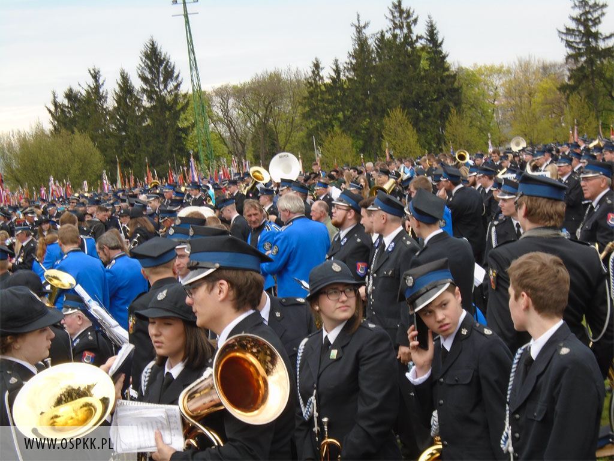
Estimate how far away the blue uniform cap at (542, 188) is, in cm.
560.0
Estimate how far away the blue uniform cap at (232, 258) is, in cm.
420.0
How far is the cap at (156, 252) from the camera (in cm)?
715.0
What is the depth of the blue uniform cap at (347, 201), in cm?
1020.0
